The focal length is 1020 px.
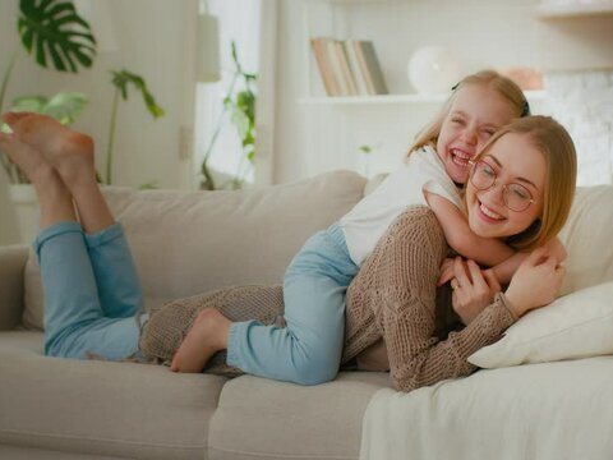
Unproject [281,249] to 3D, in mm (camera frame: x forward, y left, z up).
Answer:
(2435, 59, -47)

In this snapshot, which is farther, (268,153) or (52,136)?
(268,153)

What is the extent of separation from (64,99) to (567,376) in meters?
3.05

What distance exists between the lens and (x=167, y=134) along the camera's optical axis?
5128 mm

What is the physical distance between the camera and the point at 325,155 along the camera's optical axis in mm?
5172

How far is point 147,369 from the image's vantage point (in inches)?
78.9

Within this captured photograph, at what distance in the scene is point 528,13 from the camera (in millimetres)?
4779

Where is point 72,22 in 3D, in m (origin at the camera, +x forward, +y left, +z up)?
(4.73, 1.09, 0.96)

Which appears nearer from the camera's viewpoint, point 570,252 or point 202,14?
point 570,252

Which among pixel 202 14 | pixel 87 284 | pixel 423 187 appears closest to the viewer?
pixel 423 187

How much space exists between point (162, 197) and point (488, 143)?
1120 mm

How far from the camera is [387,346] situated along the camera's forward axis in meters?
1.80

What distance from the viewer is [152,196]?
8.81 ft

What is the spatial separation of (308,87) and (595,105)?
59.2 inches

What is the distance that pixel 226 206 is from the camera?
258cm

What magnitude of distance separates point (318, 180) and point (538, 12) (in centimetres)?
221

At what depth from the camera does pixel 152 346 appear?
2124 mm

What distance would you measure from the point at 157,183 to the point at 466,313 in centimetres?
351

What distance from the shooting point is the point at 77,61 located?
5.00 metres

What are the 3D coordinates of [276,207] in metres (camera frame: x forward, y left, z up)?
(2.50, 0.07, 0.05)

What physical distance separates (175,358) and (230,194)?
70 cm

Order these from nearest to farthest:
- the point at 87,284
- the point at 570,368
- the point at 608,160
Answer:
the point at 570,368, the point at 87,284, the point at 608,160

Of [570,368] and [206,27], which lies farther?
[206,27]
